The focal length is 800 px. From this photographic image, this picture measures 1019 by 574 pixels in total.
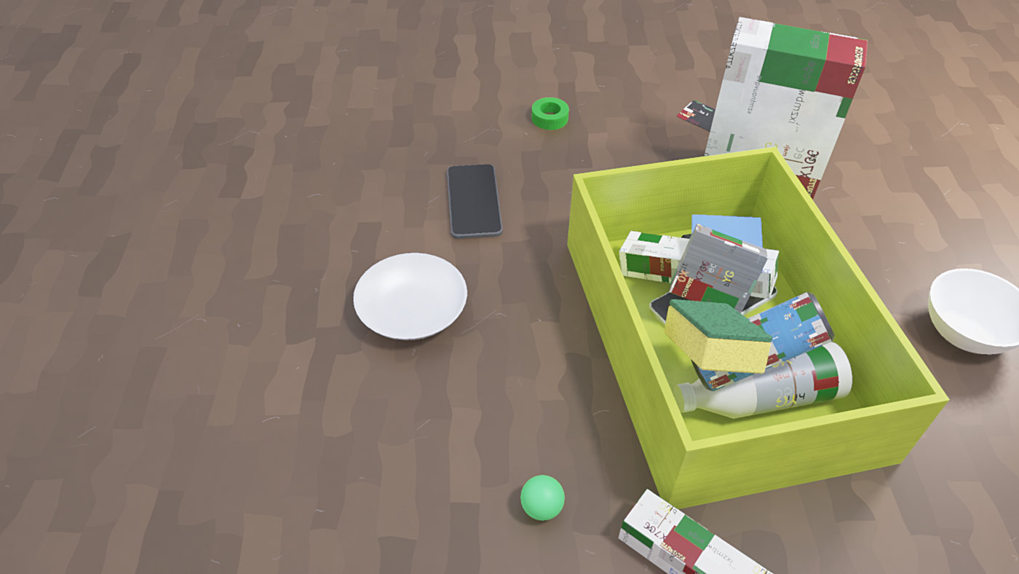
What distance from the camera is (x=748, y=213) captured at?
3.481 ft

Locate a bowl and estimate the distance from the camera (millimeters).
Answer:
(975, 311), 967 millimeters

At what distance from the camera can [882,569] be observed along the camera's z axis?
2.500ft

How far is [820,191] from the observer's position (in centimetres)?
111.6

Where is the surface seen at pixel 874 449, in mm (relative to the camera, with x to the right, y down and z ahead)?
(364, 162, 796)

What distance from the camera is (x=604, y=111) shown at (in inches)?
48.58

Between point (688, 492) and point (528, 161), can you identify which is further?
point (528, 161)

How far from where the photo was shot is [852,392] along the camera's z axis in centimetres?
89.1

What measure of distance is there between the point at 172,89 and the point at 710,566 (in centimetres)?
105.7

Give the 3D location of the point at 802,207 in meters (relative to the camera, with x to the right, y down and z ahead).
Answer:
(0.343, -0.093, 0.936)

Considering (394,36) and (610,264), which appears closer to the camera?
(610,264)

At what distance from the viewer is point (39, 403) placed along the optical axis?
34.49 inches

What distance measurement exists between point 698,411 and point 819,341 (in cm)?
16.2

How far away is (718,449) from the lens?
72.0 centimetres

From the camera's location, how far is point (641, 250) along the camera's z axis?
96.9cm

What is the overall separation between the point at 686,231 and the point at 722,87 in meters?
0.188

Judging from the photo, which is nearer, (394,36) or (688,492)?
(688,492)

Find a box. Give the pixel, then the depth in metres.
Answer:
[718, 269], 0.879 metres

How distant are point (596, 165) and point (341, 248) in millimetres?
383
